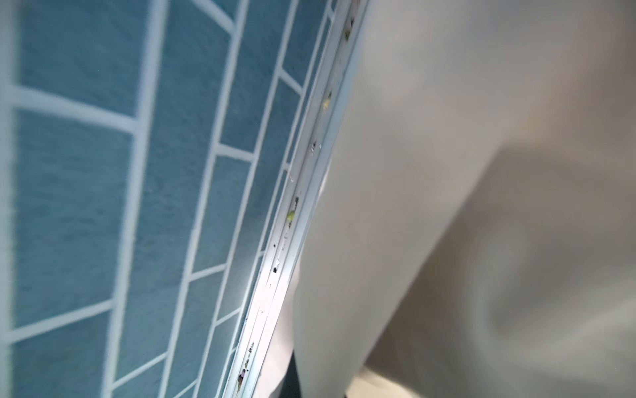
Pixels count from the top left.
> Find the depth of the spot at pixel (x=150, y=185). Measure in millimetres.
131 millimeters
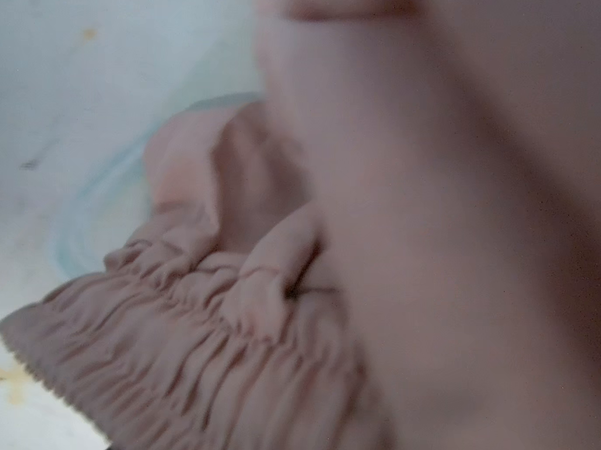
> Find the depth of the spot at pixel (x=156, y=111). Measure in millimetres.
137 millimeters
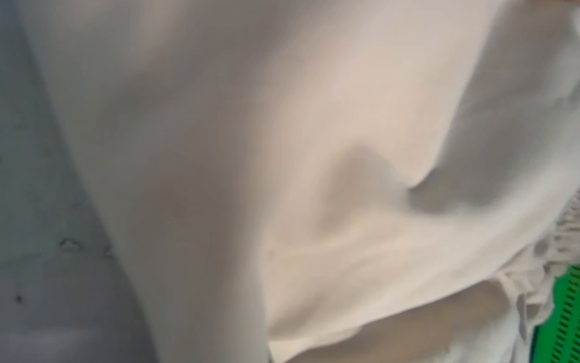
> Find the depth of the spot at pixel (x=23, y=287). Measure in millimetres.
60 millimeters
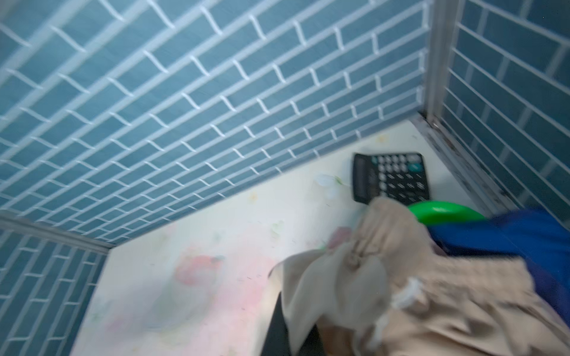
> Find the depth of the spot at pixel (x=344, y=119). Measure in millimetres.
506 millimeters
